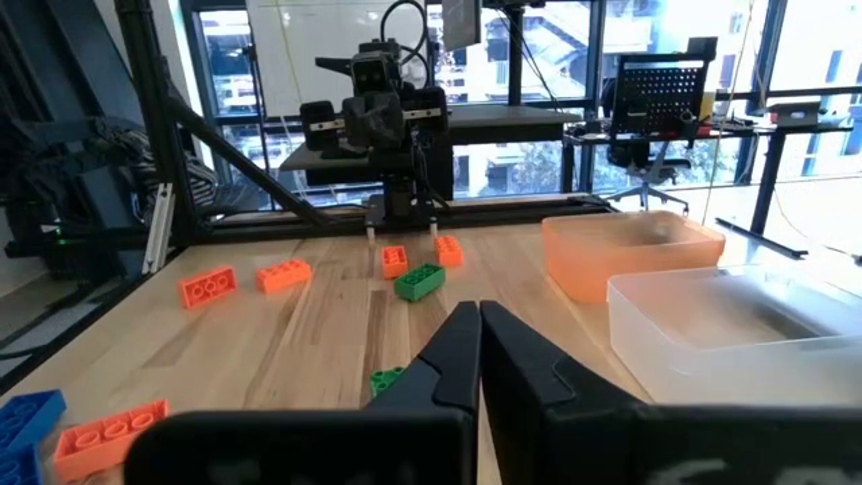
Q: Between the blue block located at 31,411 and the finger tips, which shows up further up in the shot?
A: The finger tips.
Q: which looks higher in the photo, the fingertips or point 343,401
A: The fingertips.
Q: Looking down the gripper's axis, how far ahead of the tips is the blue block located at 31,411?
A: 16.1cm.
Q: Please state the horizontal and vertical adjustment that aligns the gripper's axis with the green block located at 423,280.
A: Left 3.1cm, down 16.9cm.
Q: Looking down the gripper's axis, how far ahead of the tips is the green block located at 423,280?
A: 37.5cm.
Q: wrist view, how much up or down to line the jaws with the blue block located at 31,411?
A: Down 17.6cm.
